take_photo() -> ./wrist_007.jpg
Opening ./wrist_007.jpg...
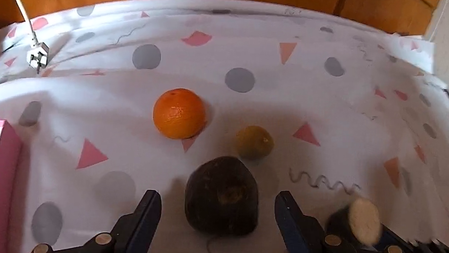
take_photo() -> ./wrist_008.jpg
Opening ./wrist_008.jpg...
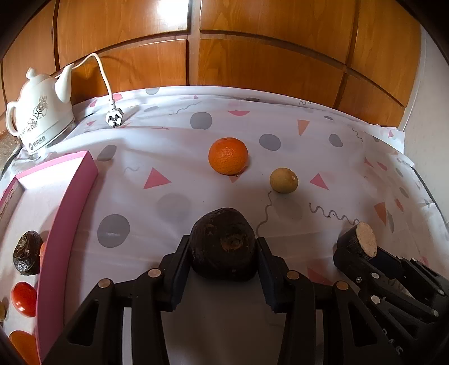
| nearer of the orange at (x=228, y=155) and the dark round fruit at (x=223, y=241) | The dark round fruit |
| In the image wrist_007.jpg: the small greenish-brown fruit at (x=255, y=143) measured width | 28 mm |
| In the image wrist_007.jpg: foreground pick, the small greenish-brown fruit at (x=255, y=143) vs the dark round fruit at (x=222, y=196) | The dark round fruit |
